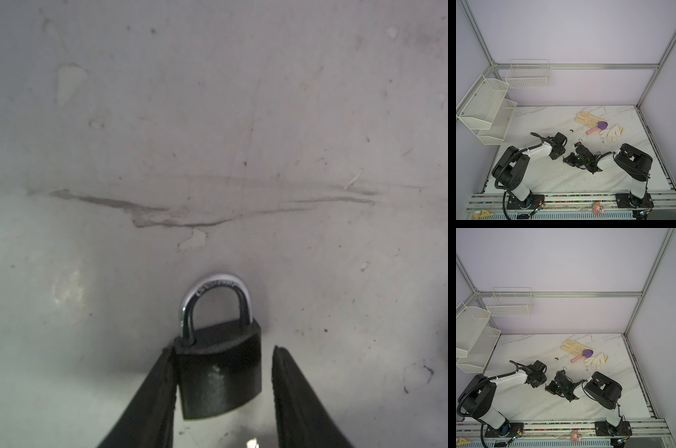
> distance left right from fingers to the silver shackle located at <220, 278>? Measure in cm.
Left: 0.2 centimeters.
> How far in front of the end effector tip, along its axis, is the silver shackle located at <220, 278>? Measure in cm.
Approximately 1.4 centimeters.
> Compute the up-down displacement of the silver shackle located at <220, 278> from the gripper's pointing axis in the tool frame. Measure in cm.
Up: 2.8 centimeters.
